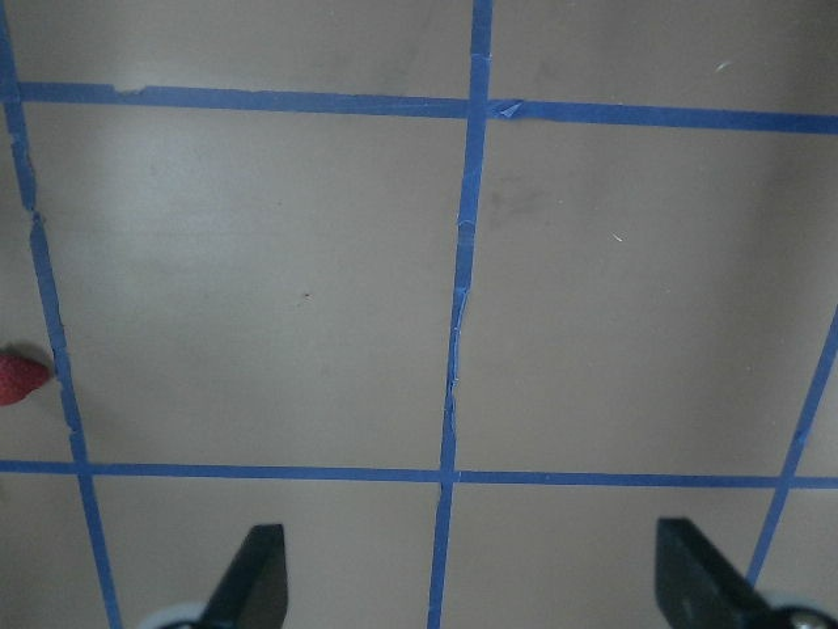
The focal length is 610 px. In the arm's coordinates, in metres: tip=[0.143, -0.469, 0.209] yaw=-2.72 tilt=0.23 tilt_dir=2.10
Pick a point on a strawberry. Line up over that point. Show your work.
Strawberry: pixel (21, 374)
Where the gripper would land: (434, 297)
Offset right in the picture ≈ -0.243 m
Offset up in the picture ≈ -0.034 m
Picture right, in the arm's axes = (cos(yaw), sin(yaw)) = (cos(-2.72), sin(-2.72)) = (-0.912, -0.409)
Picture up, in the arm's axes = (-sin(yaw), cos(yaw)) = (0.409, -0.912)
Move = offset right × picture right + offset up × picture up = -0.243 × (-0.912, -0.409) + (-0.034) × (0.409, -0.912) = (0.208, 0.130) m
Goal = tip + move = (0.143, -0.469) + (0.208, 0.130) = (0.351, -0.339) m
Length of the move = √(0.208² + 0.130²) = 0.245 m
Already lined up (within 0.02 m)? 0.245 ≥ 0.02, so no
